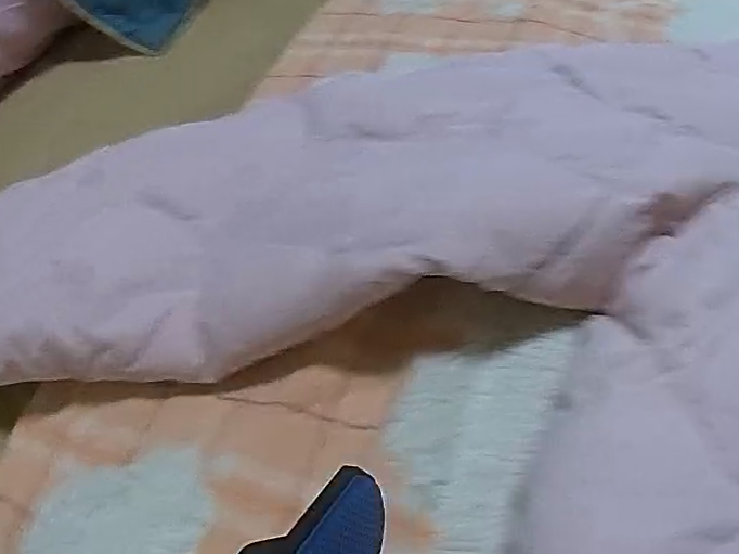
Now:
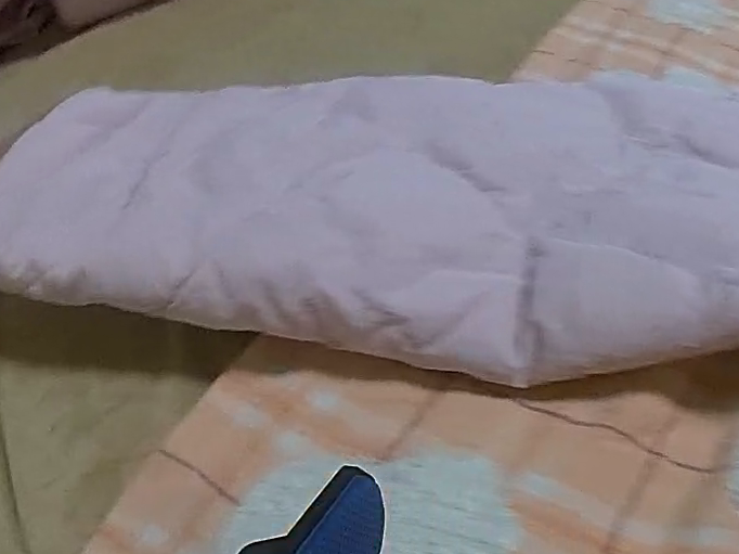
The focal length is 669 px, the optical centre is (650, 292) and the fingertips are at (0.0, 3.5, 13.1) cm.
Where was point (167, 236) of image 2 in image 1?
out of view
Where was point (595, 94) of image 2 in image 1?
[293, 105]
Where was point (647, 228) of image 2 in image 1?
[289, 218]
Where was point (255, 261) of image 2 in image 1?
[6, 324]
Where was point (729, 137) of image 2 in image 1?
[396, 111]
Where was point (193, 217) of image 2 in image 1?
out of view
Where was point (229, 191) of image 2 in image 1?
out of view
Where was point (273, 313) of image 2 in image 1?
[27, 363]
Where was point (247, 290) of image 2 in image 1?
[6, 348]
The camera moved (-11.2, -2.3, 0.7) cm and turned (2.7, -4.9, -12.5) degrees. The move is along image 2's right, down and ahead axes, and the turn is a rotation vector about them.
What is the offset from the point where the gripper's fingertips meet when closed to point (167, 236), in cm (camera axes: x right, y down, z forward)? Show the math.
Match in image 1: out of view, so can't triangulate
Depth by eye ≈ 18.4 cm
Right of the camera ≈ -16.5 cm
Down from the camera ≈ -1.9 cm
From the fingertips = (right, down, depth) − fingertips = (-16.5, -1.9, 18.4) − (0.0, 3.5, 13.1) = (-16.5, -5.4, 5.3) cm
Is that point where the fingertips would close? no
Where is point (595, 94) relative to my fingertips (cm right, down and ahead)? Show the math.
Match in image 1: (293, 105)
Lens distortion: too large to triangulate
Depth by eye ≈ 31.9 cm
Right of the camera ≈ -2.7 cm
Down from the camera ≈ -9.8 cm
From the fingertips = (right, down, depth) − fingertips = (-2.7, -9.8, 31.9) − (0.0, 3.5, 13.1) = (-2.7, -13.3, 18.8) cm
Is that point where the fingertips would close? no
